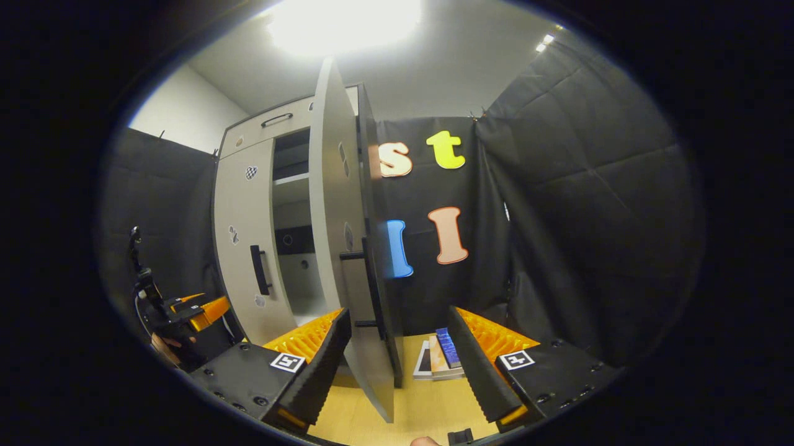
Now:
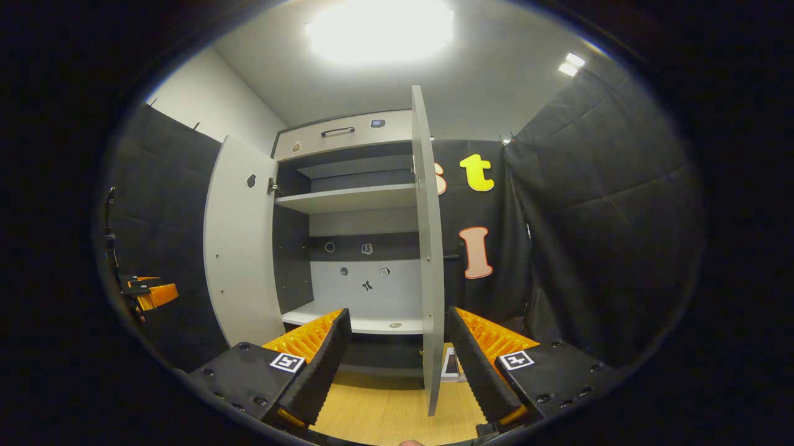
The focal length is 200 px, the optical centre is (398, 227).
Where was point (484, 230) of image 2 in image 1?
[456, 211]
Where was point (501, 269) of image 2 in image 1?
[478, 252]
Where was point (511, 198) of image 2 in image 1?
[485, 175]
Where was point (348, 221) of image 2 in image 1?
[303, 211]
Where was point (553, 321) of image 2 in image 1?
[539, 308]
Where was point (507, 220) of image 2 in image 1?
[481, 199]
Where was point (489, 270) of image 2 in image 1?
[464, 254]
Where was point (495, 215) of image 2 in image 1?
[469, 194]
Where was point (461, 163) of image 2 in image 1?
[428, 141]
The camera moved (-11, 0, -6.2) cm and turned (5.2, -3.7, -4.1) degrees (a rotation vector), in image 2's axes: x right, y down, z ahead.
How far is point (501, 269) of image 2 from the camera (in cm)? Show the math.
Same point in image 1: (478, 252)
Lens distortion: too large to triangulate
Depth ≈ 97.9 cm
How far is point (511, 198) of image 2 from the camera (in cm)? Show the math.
Same point in image 1: (485, 175)
Lens distortion: too large to triangulate
Depth ≈ 102.0 cm
